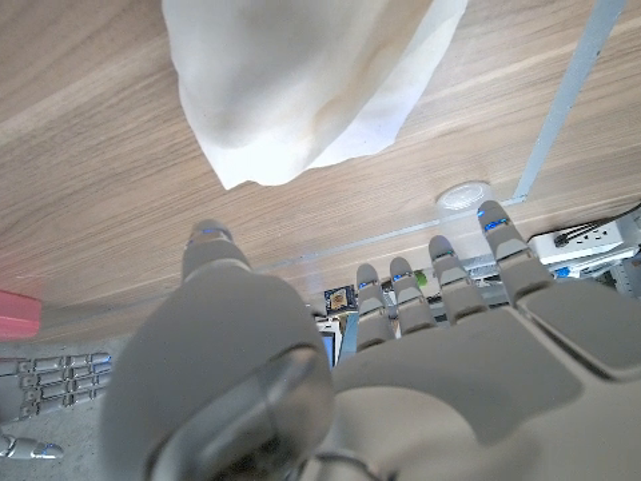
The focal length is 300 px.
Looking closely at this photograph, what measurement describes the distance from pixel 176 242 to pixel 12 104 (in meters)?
0.21

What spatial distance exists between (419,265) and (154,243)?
0.51 metres

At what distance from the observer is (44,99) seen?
0.654 ft

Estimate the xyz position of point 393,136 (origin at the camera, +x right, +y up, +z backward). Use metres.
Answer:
(0.055, 0.070, -0.218)

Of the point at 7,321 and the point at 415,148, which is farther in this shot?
the point at 7,321

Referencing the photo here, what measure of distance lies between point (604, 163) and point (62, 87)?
50.3 centimetres

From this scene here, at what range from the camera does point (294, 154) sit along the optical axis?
178 mm

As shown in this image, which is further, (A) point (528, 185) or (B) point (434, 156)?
(A) point (528, 185)

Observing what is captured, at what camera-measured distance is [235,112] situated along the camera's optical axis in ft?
0.54

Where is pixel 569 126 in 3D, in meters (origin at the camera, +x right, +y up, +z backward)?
(0.231, 0.097, -0.255)

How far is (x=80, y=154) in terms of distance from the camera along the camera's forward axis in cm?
24.4

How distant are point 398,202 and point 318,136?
0.720ft

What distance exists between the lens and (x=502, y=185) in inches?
13.64

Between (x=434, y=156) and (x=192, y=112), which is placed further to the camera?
(x=434, y=156)

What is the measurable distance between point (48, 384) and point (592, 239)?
0.98 meters

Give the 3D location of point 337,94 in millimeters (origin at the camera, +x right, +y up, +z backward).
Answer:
(9, 68, -154)

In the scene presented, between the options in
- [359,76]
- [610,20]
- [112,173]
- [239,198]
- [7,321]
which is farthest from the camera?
[7,321]

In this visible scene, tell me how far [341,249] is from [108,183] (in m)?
0.31

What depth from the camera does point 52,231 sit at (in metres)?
0.35

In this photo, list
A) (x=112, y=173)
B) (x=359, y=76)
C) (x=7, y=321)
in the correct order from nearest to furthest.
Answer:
1. (x=359, y=76)
2. (x=112, y=173)
3. (x=7, y=321)

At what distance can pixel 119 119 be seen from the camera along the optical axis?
21.6 centimetres

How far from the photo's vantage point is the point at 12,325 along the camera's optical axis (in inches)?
19.60

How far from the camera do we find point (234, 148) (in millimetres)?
179
